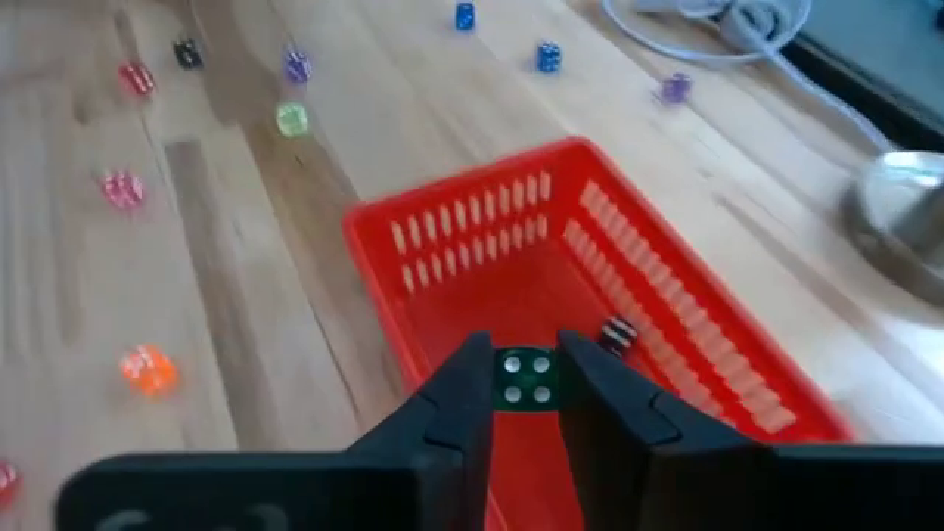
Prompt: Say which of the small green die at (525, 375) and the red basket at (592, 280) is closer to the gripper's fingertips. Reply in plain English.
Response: The small green die is nearer.

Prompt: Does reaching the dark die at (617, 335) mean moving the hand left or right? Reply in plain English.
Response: For the dark die at (617, 335), it's right.

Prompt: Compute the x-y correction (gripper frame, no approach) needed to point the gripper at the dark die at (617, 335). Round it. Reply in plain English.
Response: To center the dark die at (617, 335) on the tool axis, the gripper moves 5 centimeters right and 4 centimeters down.

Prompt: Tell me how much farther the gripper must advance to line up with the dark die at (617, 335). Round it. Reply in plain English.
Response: About 8 centimeters.

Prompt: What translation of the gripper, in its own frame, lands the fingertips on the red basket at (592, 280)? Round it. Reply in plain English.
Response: Go 4 centimeters right, 3 centimeters down and 11 centimeters forward.

